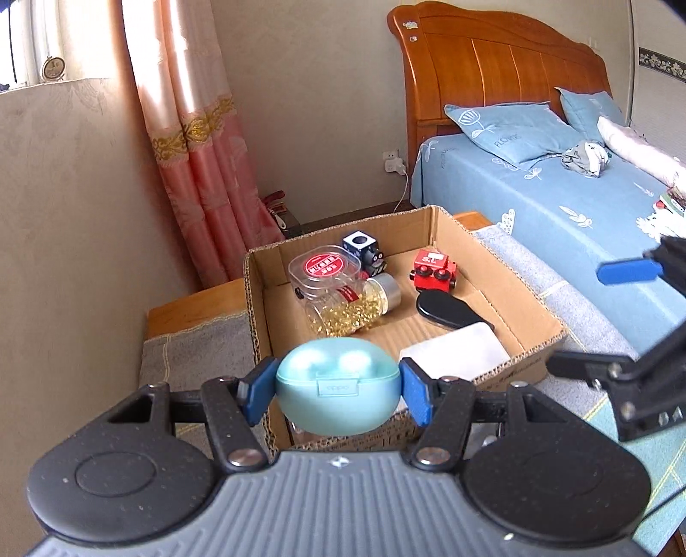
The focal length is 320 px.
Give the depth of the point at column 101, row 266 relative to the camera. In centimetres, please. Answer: 30.8 centimetres
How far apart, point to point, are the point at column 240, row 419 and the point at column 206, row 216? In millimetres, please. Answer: 637 millimetres
